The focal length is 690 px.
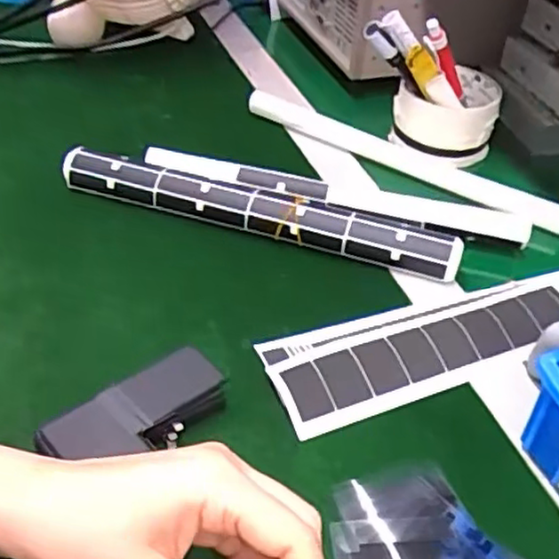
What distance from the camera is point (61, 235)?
0.491 meters

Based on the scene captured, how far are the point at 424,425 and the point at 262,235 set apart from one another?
0.615 ft

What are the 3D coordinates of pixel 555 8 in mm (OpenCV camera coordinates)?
(252, -247, 645)

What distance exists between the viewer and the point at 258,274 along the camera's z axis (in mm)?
481

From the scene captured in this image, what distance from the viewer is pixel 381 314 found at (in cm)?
45.5

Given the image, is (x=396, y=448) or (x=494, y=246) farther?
(x=494, y=246)

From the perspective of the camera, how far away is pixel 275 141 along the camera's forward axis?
626 mm

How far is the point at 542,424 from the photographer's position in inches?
14.31

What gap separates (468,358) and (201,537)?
0.686 ft

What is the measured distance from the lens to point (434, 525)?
34.4 centimetres

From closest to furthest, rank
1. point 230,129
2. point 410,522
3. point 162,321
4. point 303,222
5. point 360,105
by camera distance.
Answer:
point 410,522, point 162,321, point 303,222, point 230,129, point 360,105

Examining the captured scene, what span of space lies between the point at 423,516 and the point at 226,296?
191 millimetres

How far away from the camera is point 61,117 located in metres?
0.632

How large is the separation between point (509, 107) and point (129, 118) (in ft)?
1.177

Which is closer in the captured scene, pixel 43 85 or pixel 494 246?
pixel 494 246

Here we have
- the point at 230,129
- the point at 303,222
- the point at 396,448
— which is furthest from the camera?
the point at 230,129

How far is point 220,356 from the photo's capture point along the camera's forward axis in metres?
0.433

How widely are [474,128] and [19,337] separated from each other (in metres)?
0.406

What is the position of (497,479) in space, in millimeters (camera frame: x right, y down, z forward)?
(117, 108, 373)

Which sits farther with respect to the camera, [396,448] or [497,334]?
[497,334]

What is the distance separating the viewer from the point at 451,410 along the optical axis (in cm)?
40.9

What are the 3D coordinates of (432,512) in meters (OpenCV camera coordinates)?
(0.078, 0.118, 0.350)

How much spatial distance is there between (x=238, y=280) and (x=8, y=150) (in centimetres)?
24.1
